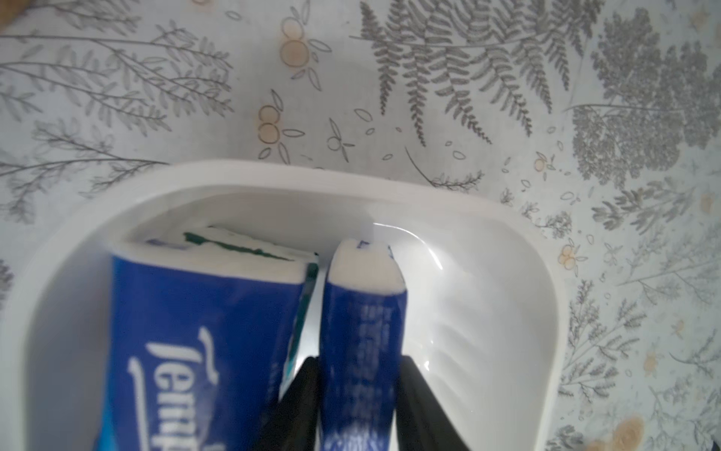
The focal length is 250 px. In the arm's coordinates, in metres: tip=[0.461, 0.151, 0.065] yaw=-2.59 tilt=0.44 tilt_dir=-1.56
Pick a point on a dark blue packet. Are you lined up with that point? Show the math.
Dark blue packet: pixel (362, 312)
Where the gripper would land: (358, 369)
Gap right in the picture ≈ -0.004 m
Gap up in the picture ≈ 0.028 m
Picture right, in the arm's axes = (cos(yaw), sin(yaw)) = (cos(-2.59), sin(-2.59)) = (-0.852, -0.524)
Picture up, in the arm's axes = (-sin(yaw), cos(yaw)) = (0.524, -0.852)
Move = gap right × picture right + gap up × picture up = -0.004 × (-0.852, -0.524) + 0.028 × (0.524, -0.852) = (0.018, -0.022) m
Target = tip + move = (0.461, 0.151) + (0.018, -0.022) = (0.479, 0.129) m
Length of the move = √(0.018² + (-0.022)²) = 0.028 m
Lined up (within 0.02 m)? 0.028 ≥ 0.02, so no
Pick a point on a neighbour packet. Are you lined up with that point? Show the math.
Neighbour packet: pixel (203, 312)
Where the gripper would land: (358, 369)
Gap right in the picture ≈ -0.046 m
Gap up in the picture ≈ 0.032 m
Picture right, in the arm's axes = (cos(yaw), sin(yaw)) = (cos(-2.59), sin(-2.59)) = (-0.852, -0.524)
Picture up, in the arm's axes = (-sin(yaw), cos(yaw)) = (0.524, -0.852)
Move = gap right × picture right + gap up × picture up = -0.046 × (-0.852, -0.524) + 0.032 × (0.524, -0.852) = (0.056, -0.003) m
Target = tip + move = (0.461, 0.151) + (0.056, -0.003) = (0.517, 0.148) m
Length of the move = √(0.056² + (-0.003)²) = 0.056 m
Lined up (within 0.02 m)? 0.056 ≥ 0.02, so no
